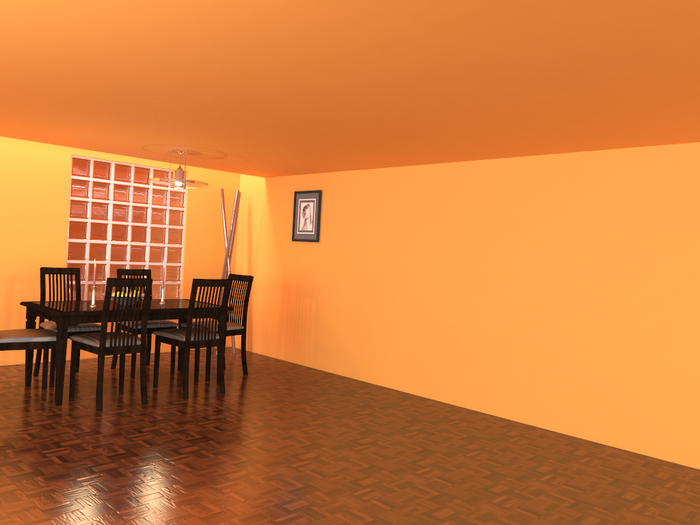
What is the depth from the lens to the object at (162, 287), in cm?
449.1
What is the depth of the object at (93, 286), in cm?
405.0
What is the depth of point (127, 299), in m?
4.258
